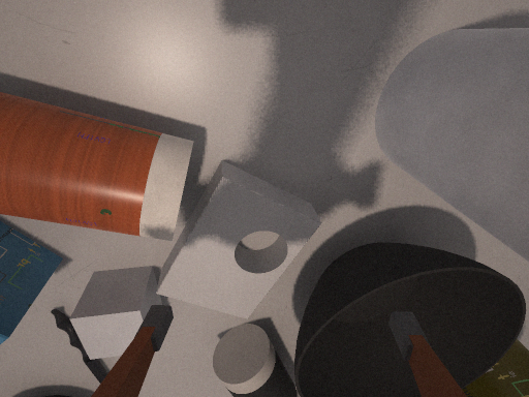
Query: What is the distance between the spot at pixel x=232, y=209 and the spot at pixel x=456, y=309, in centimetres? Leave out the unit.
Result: 19.7
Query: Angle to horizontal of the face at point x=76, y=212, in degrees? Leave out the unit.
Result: 15
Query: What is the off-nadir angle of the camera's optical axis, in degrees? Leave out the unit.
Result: 30
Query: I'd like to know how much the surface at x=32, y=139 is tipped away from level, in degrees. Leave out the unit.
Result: 45
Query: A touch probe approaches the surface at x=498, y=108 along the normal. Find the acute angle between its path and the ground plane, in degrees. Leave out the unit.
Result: 0
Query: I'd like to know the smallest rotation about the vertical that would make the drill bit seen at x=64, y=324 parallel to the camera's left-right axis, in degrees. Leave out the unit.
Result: 82
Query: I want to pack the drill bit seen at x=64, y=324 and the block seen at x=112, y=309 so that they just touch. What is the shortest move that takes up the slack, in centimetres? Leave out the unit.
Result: 2.7
